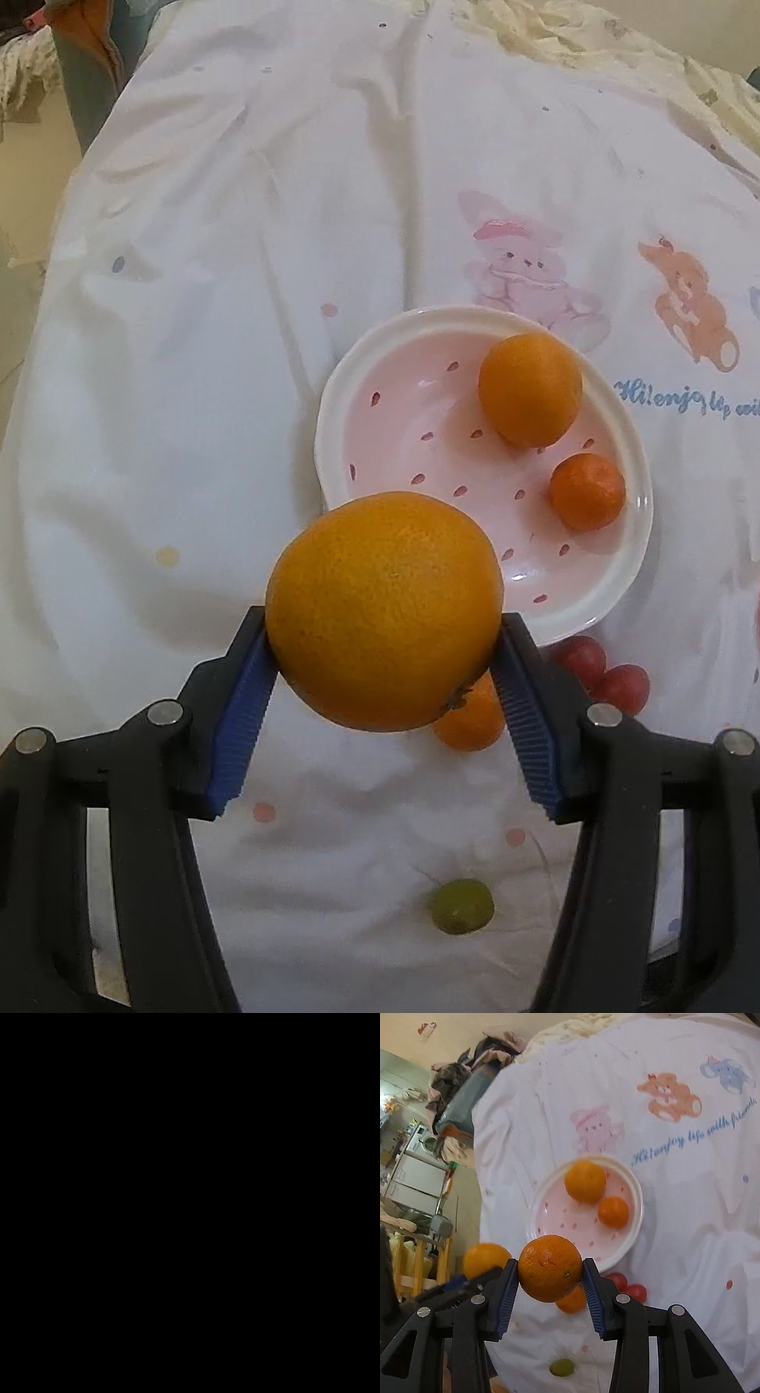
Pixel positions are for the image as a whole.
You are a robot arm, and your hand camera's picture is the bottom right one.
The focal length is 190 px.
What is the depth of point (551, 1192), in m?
0.339
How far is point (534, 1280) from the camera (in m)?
0.105
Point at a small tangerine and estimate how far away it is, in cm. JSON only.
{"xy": [613, 1212], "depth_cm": 23.6}
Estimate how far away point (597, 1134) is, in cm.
32.2
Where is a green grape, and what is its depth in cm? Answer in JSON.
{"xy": [562, 1368], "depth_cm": 19.2}
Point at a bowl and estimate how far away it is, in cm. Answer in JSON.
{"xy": [555, 1220], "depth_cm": 32.7}
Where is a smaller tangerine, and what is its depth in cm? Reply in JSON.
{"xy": [550, 1272], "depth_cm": 10.4}
